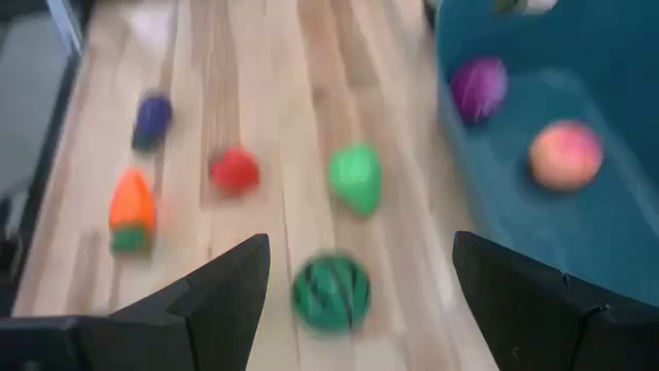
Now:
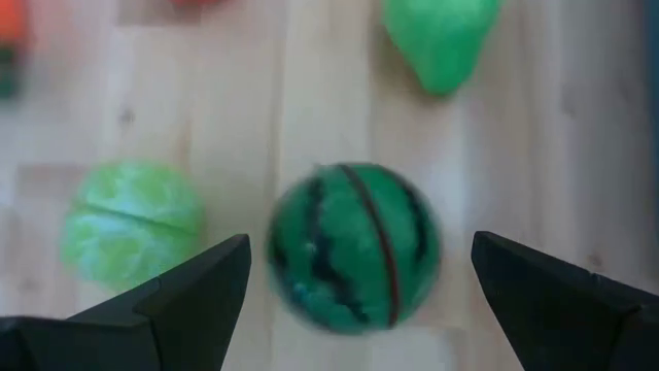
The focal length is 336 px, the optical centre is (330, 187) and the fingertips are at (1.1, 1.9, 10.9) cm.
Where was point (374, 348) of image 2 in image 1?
[358, 355]
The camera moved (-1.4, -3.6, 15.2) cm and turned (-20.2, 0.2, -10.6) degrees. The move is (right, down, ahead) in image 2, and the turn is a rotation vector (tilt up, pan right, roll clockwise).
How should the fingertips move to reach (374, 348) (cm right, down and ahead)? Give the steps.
Match in image 1: (358, 355)
Lens distortion: small
Corrected for the turn = (358, 355) rotated by (20.2, -0.2, 10.6) degrees = (336, 227)
Shift in y = 227 - 348 = -121 px
Pixels from centre = 227 - 187 = 40 px
Depth = (focal length * move down - pixels from centre * move ahead) / shift = (336 * (-3.6) - 40 * 15.2) / (-121) = (-1209.6 - 608) / (-121) = -1817.6 / (-121) = 15.0 cm
Right of the camera = (x - centre x) * depth / focal length = (374 - 330) * 15.0 / 336 = 2.0 cm
Down from the camera = (y - centre y) * depth / focal length = (348 - 187) * 15.0 / 336 = 7.2 cm
Offset = (right, down, depth) - fingertips = (2.0, 7.2, 15.0) - (1.1, 1.9, 10.9) = (0.9, 5.3, 4.1) cm
Between the fingers? no
